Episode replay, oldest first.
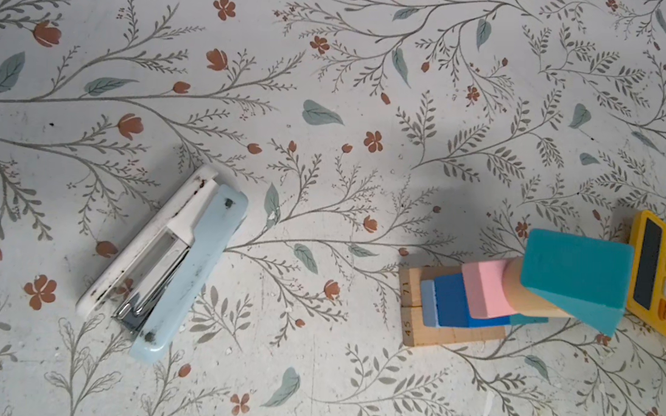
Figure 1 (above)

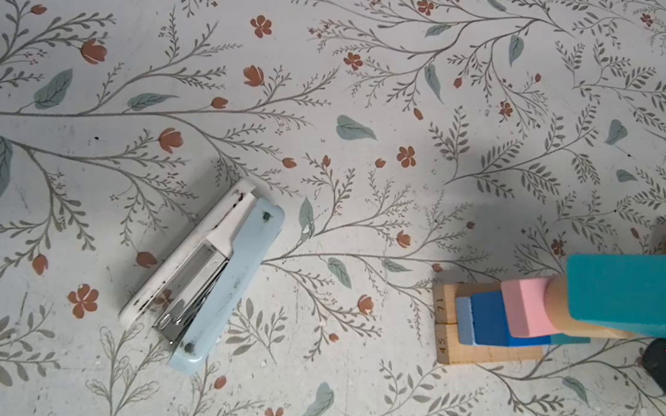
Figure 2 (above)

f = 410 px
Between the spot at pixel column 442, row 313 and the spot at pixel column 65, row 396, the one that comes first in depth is the spot at pixel column 65, row 396.
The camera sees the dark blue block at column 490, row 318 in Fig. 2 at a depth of 10.1 in.
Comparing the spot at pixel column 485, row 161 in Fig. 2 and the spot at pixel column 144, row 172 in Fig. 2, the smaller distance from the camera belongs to the spot at pixel column 144, row 172 in Fig. 2.
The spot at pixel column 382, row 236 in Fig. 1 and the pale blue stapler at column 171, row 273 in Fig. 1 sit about 5.9 in from each other.
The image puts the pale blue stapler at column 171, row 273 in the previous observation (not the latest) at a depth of 8.6 in.
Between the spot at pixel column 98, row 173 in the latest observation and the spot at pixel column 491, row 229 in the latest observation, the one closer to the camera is the spot at pixel column 98, row 173 in the latest observation.
